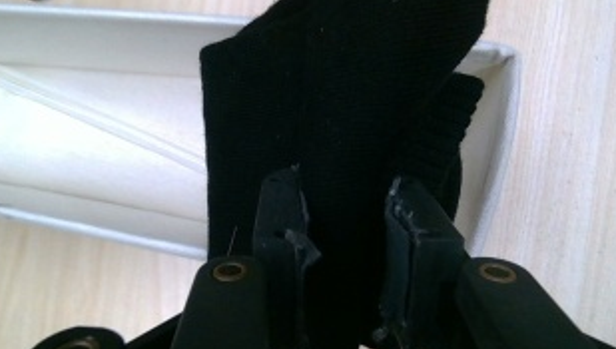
Prompt: Can you tell me whether the black sock at 347,112 or the point at 76,118 is closer to the camera?
Response: the black sock at 347,112

Prompt: Which is nearer to the camera, would you say: the point at 40,262 or the point at 541,126?
Response: the point at 541,126

Prompt: Does the point at 170,136 sit beyond the 6.1 inches mark from the camera? Reply YES or NO.
Response: YES

Prompt: The point at 126,98 or the point at 278,126, farther from camera?
Response: the point at 126,98

Prompt: How far would I have to move to get from the point at 541,126 to the black sock at 347,112 in a straight line?
Response: 8.2 inches

Prompt: Distance between the point at 278,126 and the point at 76,118 please
Response: 10.2 inches

